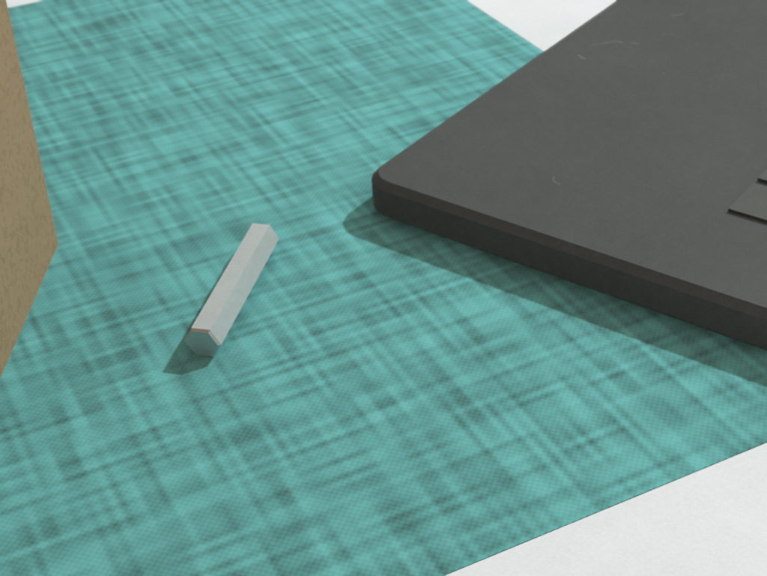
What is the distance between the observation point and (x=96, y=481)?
0.290m

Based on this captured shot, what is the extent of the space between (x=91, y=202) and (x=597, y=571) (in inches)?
7.81

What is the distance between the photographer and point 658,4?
462 millimetres

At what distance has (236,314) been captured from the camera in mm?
332

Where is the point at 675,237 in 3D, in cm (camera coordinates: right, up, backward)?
(7.5, 1.3, -33.9)

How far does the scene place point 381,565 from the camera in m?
0.266

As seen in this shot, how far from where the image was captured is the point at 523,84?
1.362 ft

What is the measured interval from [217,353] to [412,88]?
0.497 ft

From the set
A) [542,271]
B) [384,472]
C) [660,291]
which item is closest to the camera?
[384,472]

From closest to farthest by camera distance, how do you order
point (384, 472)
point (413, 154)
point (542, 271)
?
1. point (384, 472)
2. point (542, 271)
3. point (413, 154)

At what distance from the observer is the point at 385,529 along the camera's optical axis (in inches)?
10.80

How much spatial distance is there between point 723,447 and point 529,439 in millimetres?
43

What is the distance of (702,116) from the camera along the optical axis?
15.46 inches

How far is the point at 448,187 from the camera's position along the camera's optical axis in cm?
36.5

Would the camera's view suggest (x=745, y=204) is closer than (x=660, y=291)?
No

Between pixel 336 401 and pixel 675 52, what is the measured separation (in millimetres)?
191

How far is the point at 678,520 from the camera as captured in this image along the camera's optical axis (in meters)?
0.273

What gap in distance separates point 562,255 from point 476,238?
1.04 inches

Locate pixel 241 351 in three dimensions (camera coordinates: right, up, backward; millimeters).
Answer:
(-35, -16, -327)

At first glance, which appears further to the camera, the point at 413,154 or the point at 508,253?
the point at 413,154

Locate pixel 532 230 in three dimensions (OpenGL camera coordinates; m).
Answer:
(0.039, 0.015, -0.345)

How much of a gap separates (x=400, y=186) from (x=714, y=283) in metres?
0.092
